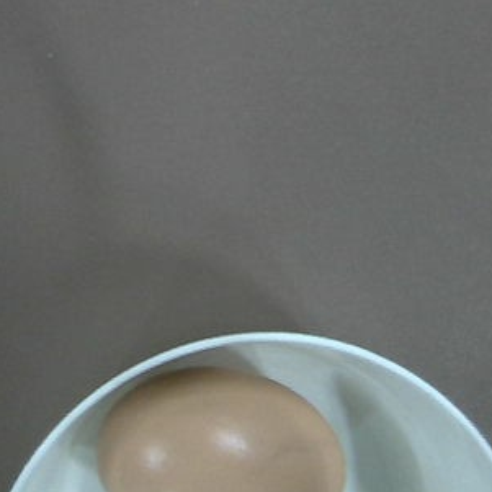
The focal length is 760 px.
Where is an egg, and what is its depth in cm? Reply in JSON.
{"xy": [214, 456], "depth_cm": 17.5}
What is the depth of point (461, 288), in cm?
21.3
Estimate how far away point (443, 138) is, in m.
0.213
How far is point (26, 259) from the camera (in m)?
0.206
